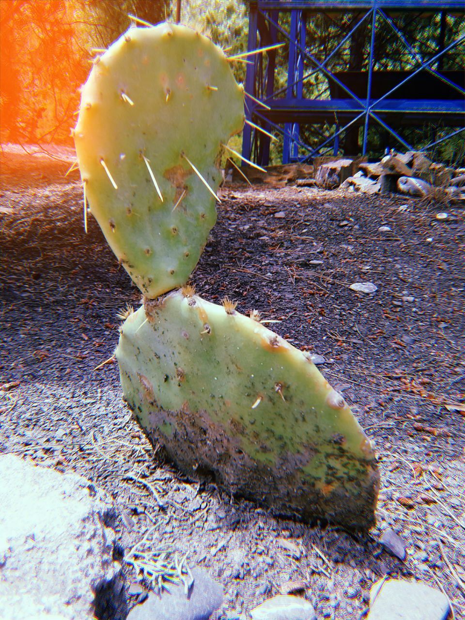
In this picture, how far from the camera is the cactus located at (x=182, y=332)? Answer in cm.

53.2 cm

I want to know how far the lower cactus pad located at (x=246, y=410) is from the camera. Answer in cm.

51.2 cm

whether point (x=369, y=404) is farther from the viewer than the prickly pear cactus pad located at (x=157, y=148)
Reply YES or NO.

YES

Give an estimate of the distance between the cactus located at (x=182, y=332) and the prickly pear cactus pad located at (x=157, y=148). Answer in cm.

16.6 cm

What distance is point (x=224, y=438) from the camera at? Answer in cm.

54.2 cm

